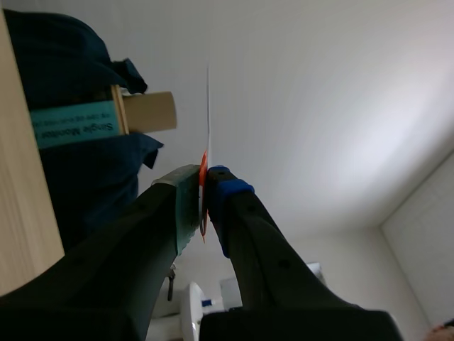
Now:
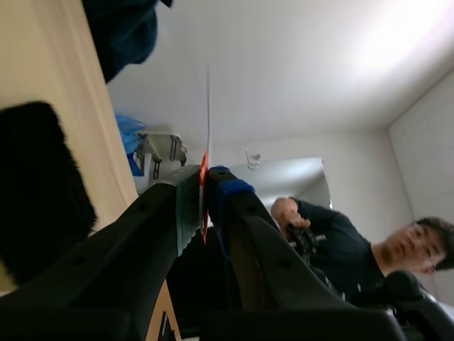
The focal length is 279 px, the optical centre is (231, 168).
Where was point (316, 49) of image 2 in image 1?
[300, 166]
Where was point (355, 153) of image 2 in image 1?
[354, 255]
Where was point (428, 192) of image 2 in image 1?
[442, 299]
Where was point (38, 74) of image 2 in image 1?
out of view
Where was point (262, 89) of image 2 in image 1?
hidden
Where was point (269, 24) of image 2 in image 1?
[253, 150]
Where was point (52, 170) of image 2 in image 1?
out of view
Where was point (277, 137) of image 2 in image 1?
hidden
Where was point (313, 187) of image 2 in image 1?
hidden
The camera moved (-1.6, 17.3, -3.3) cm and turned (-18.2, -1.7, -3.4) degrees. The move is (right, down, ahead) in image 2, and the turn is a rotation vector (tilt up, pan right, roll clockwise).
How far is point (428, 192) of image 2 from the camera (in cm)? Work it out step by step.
Same point in image 1: (442, 299)
Lens distortion: too large to triangulate
Estimated depth: about 204.6 cm
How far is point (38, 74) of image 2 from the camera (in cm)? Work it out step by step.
Same point in image 1: out of view, so can't triangulate
Estimated depth: about 33.0 cm
